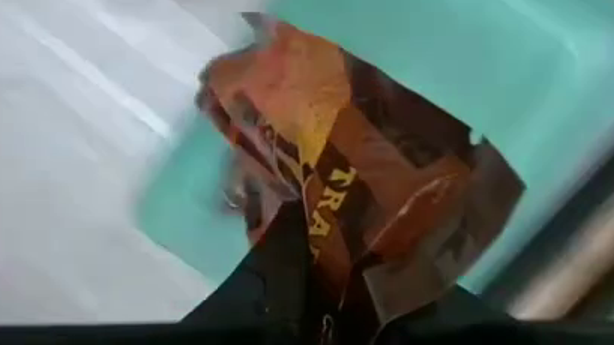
greater camera distance (the surface at column 569, row 287, the orange-red packet located at column 364, row 161): surface at column 569, row 287
the surface at column 341, row 242 depth value (m): 0.079
distance camera to the surface at column 443, row 290 (m): 0.069
depth to the surface at column 144, row 113 (m): 0.341
the surface at column 508, row 51 range from camera (m): 0.322
the surface at column 364, row 158/the surface at column 179, row 36 closer to camera: surface at column 364, row 158
